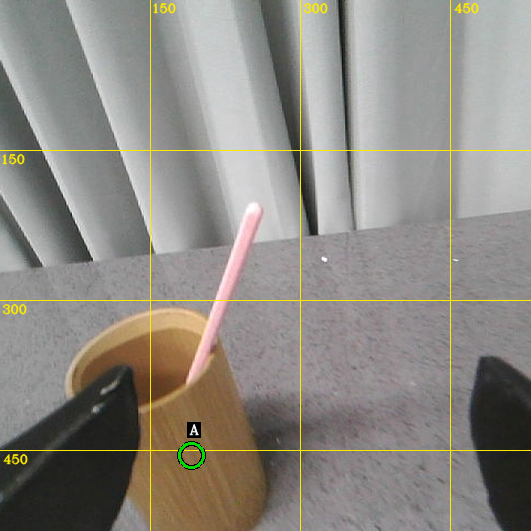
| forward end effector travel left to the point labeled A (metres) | 0.129 |
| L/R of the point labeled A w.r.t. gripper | left |
